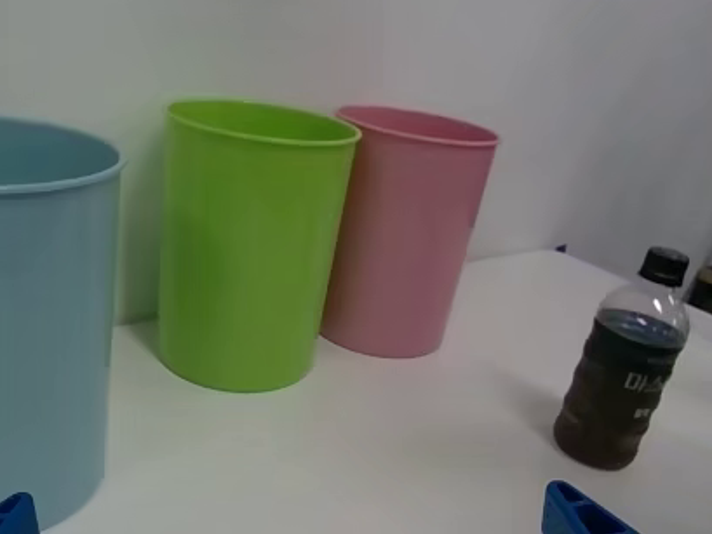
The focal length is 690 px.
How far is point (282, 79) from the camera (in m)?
0.63
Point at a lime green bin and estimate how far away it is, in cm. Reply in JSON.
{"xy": [251, 220], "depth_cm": 49.6}
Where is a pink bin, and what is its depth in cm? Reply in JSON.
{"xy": [413, 200], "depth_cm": 57.9}
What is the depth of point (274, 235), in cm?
50.4
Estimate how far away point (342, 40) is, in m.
0.65
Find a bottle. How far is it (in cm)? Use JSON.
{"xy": [631, 348], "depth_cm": 48.0}
